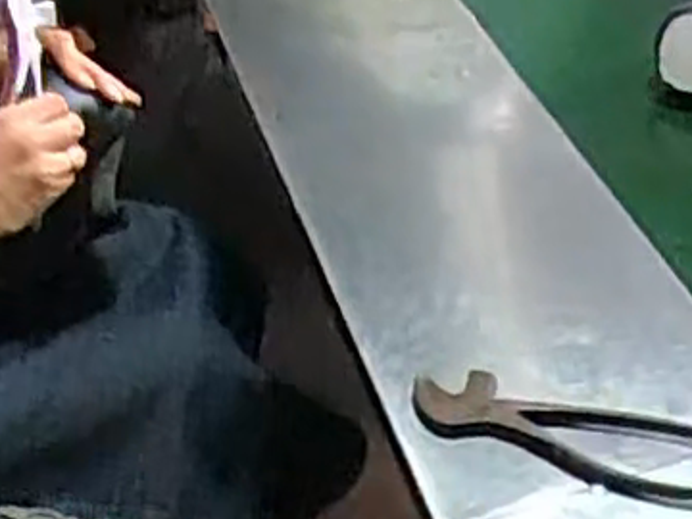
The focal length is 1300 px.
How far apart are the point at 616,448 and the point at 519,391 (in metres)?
0.071

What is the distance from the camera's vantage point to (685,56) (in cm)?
106.2

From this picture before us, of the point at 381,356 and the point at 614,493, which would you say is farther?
the point at 381,356

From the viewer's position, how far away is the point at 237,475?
1.119 meters

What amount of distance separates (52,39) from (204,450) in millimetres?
362

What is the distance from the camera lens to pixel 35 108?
95.3 centimetres

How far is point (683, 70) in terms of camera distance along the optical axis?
1065 millimetres

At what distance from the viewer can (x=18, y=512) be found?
40.75 inches

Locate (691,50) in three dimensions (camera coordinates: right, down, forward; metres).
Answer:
(0.286, -0.173, 1.057)

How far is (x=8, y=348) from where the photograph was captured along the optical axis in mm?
1063

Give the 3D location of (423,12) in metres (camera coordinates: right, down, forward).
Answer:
(0.074, -0.233, 1.216)

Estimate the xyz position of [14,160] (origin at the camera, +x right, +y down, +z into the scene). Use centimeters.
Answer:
(-23.8, -7.1, 94.5)

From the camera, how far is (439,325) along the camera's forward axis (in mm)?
863

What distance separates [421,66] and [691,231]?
31.6 centimetres

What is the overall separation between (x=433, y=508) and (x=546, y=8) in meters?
0.901

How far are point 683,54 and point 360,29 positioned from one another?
31.1cm

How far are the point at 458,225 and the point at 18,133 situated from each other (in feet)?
1.076

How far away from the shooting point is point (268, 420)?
3.682ft

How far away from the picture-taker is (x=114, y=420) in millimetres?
1086
